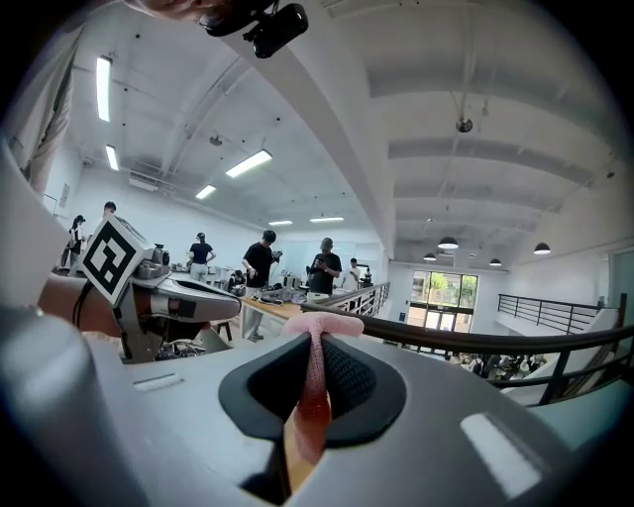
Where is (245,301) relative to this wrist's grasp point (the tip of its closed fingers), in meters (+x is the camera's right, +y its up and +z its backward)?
(-0.840, -0.469, -1.548)

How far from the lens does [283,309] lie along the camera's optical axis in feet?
5.043

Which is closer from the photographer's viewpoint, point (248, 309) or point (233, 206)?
point (248, 309)

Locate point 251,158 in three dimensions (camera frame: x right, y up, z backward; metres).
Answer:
(-1.127, 1.716, -2.199)

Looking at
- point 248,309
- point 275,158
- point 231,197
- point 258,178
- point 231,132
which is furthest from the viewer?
point 231,197

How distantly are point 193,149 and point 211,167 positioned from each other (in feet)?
3.057

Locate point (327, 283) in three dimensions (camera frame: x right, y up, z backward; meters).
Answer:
(0.177, -0.411, -2.345)

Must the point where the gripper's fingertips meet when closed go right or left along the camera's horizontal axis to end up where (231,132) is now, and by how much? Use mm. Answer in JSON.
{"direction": "left", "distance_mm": 1828}

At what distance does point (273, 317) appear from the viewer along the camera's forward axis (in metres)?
1.405

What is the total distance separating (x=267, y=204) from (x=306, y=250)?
2724 mm

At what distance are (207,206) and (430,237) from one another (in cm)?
976.2

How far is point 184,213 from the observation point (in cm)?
434.3

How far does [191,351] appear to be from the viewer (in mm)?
1301

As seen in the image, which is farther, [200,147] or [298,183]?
[298,183]

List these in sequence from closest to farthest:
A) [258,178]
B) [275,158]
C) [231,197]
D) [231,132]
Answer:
[231,132] < [275,158] < [258,178] < [231,197]

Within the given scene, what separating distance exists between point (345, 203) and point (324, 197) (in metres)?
0.799

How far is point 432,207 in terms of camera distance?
414.1cm

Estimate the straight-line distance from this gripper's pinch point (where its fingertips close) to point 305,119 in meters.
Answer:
1.202

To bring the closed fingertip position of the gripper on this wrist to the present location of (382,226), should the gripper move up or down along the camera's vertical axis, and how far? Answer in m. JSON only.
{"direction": "up", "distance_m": 0.675}

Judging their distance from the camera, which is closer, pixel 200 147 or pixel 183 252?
pixel 200 147

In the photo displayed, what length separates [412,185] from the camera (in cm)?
362.5

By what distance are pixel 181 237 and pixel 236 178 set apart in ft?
9.558

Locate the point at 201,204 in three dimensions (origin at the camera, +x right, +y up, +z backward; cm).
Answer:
(-437.1, 204.1, -472.2)

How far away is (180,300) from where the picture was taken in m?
0.119

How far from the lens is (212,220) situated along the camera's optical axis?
5.239 meters

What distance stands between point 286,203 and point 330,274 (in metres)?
4.772

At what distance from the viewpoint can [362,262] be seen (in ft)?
18.874
